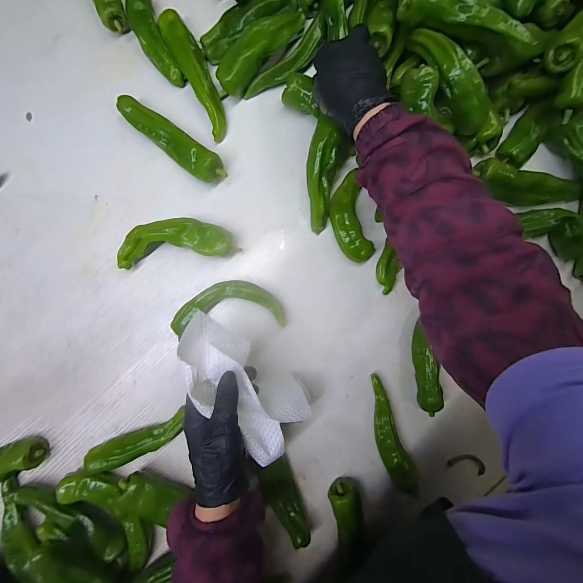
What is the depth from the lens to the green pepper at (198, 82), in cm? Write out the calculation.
Edges: (164, 10), (226, 132)
Real size across the line of sight: about 18.3 cm
Size in pixels = sqrt((226 - 164)^2 + (132 - 10)^2) = 137 px
Focal length: about 290 px
Distance from the camera = focal length * real size / size in pixels = 290 * 18.3 / 137 = 38.7 cm
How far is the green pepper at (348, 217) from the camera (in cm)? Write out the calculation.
Edges: (343, 178), (363, 263)
Real size across the line of sight: about 11.7 cm
Size in pixels = sqrt((363 - 343)^2 + (263 - 178)^2) = 87 px
Distance from the camera = focal length * real size / size in pixels = 290 * 11.7 / 87 = 39.0 cm
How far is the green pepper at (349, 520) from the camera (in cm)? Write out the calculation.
Edges: (341, 476), (354, 562)
Real size across the line of sight: about 11.8 cm
Size in pixels = sqrt((354 - 341)^2 + (562 - 476)^2) = 87 px
Distance from the camera = focal length * real size / size in pixels = 290 * 11.8 / 87 = 39.3 cm
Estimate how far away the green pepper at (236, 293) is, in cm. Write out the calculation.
Edges: (170, 324), (284, 311)
Real size across the line of sight: about 15.6 cm
Size in pixels = sqrt((284 - 170)^2 + (324 - 311)^2) = 115 px
Distance from the camera = focal length * real size / size in pixels = 290 * 15.6 / 115 = 39.3 cm
